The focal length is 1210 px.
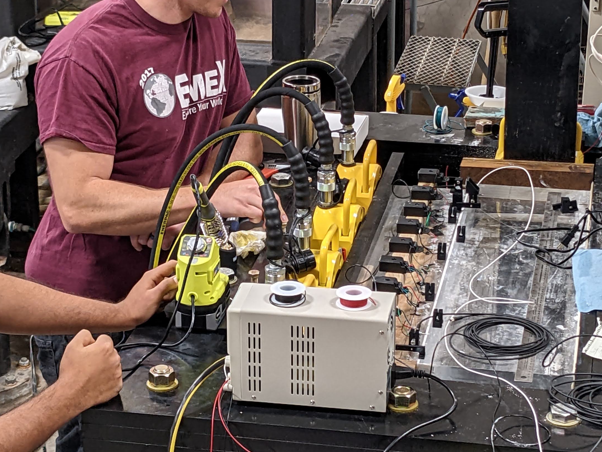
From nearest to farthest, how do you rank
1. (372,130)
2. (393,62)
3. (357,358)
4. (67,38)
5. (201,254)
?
(357,358) < (201,254) < (67,38) < (372,130) < (393,62)

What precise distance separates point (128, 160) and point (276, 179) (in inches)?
12.8

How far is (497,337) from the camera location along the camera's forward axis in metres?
2.09

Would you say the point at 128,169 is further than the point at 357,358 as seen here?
Yes

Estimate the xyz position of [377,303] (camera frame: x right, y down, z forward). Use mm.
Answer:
(109, 111, 1728)

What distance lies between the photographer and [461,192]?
2679 mm

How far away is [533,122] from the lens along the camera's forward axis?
9.55 ft

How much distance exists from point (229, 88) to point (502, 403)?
1.22 metres

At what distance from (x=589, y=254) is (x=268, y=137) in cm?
70

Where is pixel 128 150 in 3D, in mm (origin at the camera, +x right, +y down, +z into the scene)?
(-368, -161, 2578)

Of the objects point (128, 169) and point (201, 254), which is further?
point (128, 169)

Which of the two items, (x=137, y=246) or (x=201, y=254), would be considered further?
(x=137, y=246)

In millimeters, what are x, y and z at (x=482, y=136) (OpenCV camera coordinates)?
(463, -228, 3067)

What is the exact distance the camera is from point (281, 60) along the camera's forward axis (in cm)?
409

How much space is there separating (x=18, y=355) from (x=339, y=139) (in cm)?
198

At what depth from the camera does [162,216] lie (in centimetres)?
217

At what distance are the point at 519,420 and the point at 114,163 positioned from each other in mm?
1135

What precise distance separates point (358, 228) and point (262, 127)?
2.18 ft

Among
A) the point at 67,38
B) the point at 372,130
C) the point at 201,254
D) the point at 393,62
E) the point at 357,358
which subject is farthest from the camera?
the point at 393,62

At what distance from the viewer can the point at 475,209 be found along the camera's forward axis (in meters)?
2.65

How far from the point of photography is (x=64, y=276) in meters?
2.60

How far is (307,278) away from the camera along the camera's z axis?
7.05 ft

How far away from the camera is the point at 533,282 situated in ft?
7.55
